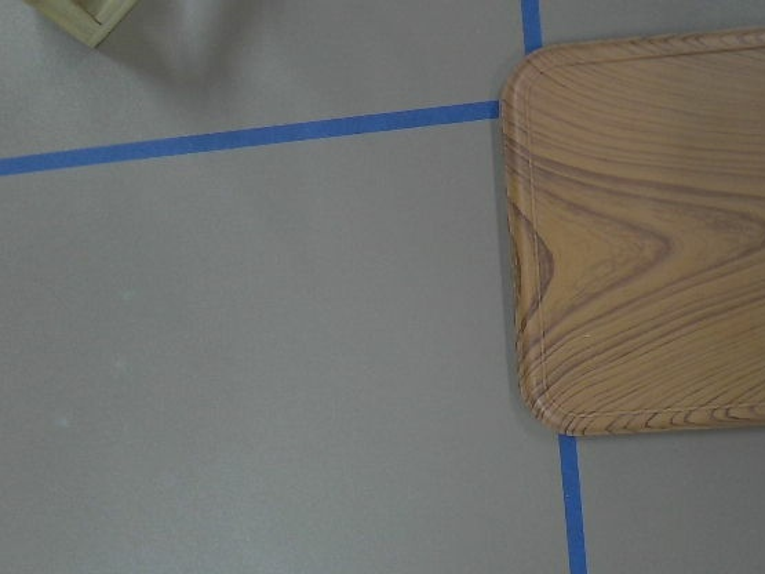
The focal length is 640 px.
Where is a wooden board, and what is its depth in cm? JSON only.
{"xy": [694, 175], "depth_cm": 35.1}
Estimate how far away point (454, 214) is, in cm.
37.3
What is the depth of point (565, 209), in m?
0.357
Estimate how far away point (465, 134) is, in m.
0.370
